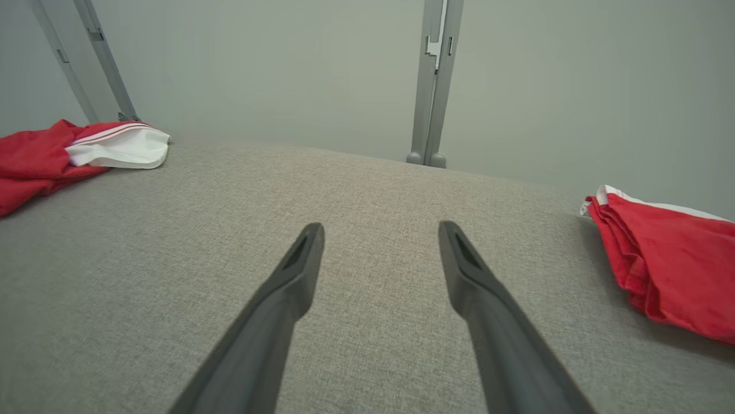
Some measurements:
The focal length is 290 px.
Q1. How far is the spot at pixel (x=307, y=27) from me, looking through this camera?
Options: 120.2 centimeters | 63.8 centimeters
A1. 63.8 centimeters

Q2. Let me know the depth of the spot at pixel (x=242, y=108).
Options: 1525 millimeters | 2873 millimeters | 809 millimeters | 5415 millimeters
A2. 809 millimeters

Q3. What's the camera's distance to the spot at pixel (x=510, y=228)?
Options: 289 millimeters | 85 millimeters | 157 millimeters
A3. 289 millimeters

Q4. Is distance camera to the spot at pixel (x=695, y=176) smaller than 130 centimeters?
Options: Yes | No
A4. Yes

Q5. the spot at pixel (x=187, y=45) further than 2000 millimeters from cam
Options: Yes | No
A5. No

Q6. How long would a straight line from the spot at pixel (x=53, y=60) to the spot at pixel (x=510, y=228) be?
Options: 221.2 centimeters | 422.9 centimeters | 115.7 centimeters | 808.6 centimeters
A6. 115.7 centimeters

